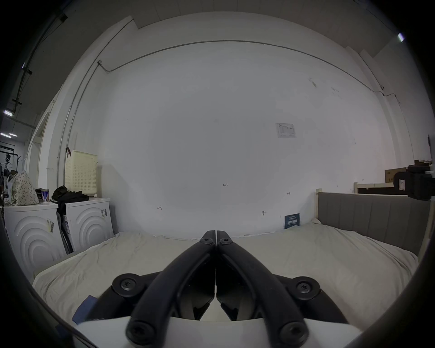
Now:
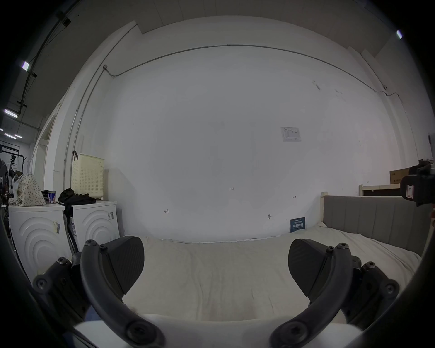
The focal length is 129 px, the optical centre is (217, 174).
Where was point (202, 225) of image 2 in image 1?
[195, 221]
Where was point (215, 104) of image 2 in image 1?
[209, 99]
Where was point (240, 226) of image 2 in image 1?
[233, 222]
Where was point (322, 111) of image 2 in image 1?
[318, 109]
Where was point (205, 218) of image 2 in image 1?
[198, 215]
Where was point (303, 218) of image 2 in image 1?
[297, 215]
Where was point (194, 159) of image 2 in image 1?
[187, 154]
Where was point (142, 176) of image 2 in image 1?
[135, 172]
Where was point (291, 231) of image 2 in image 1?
[286, 227]
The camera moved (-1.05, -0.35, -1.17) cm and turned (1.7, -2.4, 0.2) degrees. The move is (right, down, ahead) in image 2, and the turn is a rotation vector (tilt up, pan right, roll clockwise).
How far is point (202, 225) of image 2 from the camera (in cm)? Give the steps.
Match in image 1: (195, 221)
Lens distortion: small
Corrected for the turn = (195, 221) rotated by (-1.7, 2.4, -0.2) degrees = (200, 225)
Disparity in x = 200 - 202 = -2 px, too small to triangulate
Estimated depth ~ 112.9 cm
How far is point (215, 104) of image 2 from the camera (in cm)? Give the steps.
Match in image 1: (209, 99)
Lens distortion: too large to triangulate
Estimated depth ~ 124.8 cm
